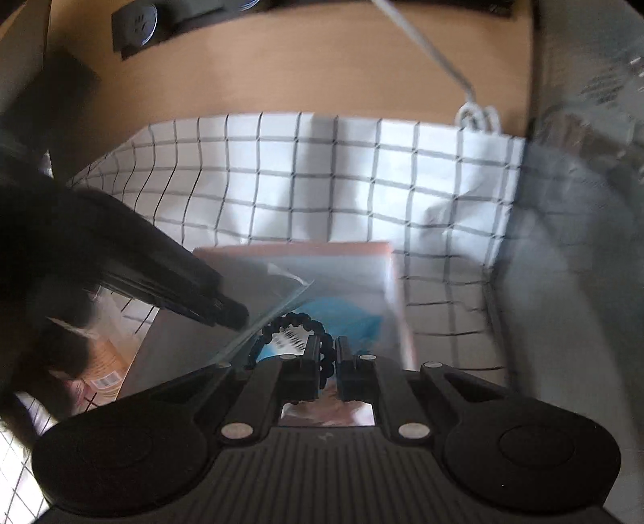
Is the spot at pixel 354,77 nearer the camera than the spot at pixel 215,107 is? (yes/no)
yes

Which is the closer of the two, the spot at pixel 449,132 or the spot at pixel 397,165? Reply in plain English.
It's the spot at pixel 449,132.

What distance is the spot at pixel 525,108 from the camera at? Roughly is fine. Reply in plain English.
Roughly 21 cm.

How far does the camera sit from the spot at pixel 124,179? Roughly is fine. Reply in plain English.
Around 37 cm.

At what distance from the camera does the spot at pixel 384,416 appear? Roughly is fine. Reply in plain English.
Around 6 cm.

